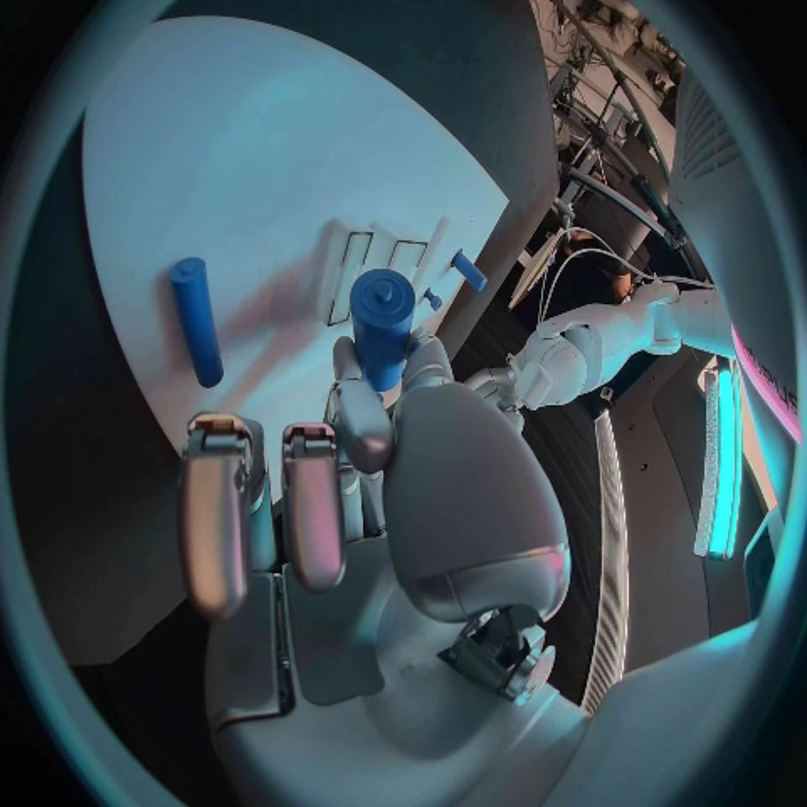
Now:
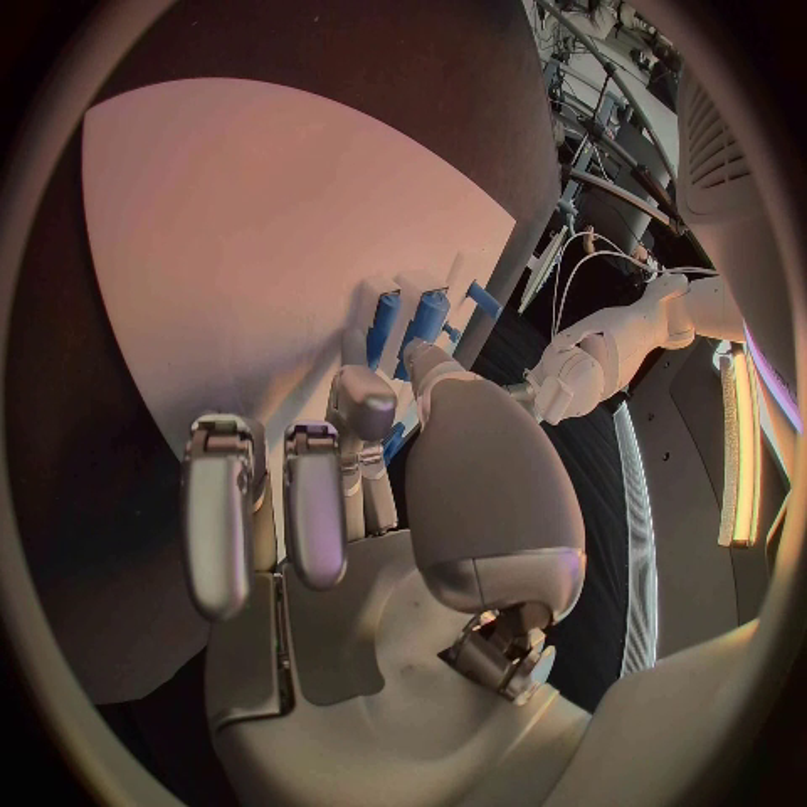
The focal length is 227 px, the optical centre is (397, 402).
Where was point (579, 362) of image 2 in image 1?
[562, 350]
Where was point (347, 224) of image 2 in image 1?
[324, 156]
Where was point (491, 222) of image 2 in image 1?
[481, 193]
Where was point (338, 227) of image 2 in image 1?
[315, 158]
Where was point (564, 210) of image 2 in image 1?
[561, 212]
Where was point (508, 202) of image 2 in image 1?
[501, 178]
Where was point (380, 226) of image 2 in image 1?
[360, 166]
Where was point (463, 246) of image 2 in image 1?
[449, 211]
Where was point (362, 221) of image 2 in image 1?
[340, 156]
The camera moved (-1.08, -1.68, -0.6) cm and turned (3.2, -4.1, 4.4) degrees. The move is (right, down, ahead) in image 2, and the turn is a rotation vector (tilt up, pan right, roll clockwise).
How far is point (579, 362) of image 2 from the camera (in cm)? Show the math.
In image 1: (562, 350)
Lens distortion: too large to triangulate
Estimated depth ≈ 27.1 cm
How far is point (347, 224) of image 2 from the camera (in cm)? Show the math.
In image 1: (324, 156)
Lens distortion: too large to triangulate
Estimated depth ≈ 8.9 cm
